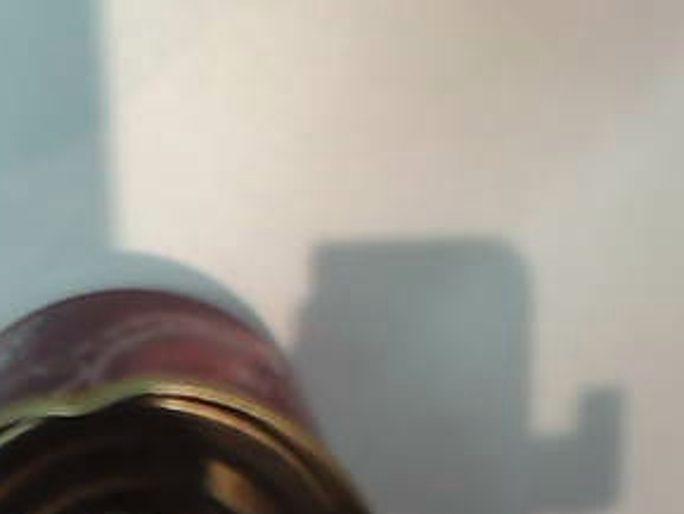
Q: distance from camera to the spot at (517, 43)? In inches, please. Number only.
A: 5.6
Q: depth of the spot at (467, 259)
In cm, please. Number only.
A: 14.8
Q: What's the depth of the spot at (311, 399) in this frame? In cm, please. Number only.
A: 14.8
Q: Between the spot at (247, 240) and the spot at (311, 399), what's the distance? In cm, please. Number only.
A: 2.4
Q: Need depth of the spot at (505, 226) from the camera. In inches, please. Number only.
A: 5.8
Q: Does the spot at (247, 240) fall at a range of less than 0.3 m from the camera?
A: Yes.
